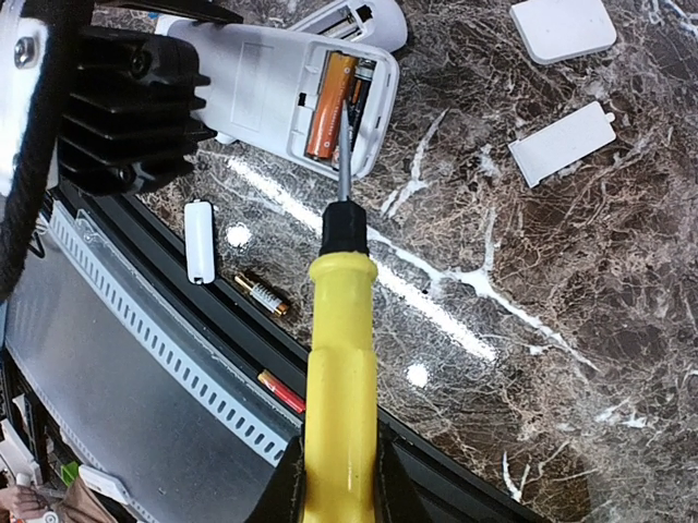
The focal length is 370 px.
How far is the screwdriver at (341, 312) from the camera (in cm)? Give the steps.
True span ≈ 1.4 cm
Endpoints: (314, 312), (372, 313)
Span in the image = √((372 − 314)² + (313 − 312)²) = 58 px
Depth = focal length × true span ÷ span in the image = 370 × 1.4 ÷ 58 = 8.9 cm
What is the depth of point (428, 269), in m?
0.216
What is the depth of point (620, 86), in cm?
15.2
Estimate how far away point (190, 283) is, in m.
0.282
